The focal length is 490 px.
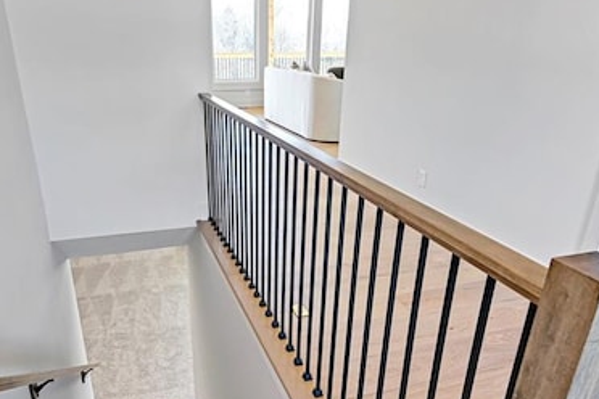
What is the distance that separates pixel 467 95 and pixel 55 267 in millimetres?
2751

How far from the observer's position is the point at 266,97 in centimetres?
689

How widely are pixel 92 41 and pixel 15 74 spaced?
1.46 feet

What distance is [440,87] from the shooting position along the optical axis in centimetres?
321

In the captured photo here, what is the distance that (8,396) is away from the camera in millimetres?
1867

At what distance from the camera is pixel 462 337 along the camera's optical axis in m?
2.07

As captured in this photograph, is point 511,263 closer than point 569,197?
Yes

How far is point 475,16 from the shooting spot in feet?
9.66

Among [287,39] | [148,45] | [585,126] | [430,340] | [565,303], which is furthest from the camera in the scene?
[287,39]

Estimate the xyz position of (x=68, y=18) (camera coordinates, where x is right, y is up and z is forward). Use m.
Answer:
(-1.22, 0.95, 2.64)

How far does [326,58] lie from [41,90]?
6572 mm

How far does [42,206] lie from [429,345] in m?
2.32

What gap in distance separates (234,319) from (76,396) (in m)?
1.52

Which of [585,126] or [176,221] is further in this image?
[176,221]

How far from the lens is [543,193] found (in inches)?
103

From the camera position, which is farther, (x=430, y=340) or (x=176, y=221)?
(x=176, y=221)

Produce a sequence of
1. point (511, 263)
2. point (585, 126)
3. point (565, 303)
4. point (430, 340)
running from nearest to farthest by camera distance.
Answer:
point (565, 303) → point (511, 263) → point (430, 340) → point (585, 126)

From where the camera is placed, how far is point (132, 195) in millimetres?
3150

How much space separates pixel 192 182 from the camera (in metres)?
3.28

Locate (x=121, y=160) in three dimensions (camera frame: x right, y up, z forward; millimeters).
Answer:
(-1109, 237, 3044)

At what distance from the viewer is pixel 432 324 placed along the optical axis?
2.16m

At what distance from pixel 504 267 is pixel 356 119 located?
134 inches

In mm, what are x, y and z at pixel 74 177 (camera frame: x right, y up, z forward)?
(-1373, 126, 2960)
